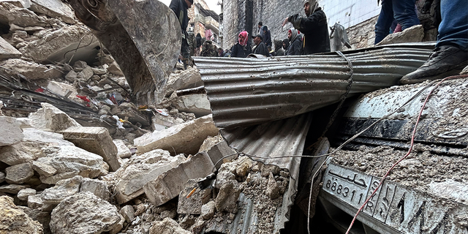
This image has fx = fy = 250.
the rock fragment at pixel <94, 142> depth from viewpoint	1.7m
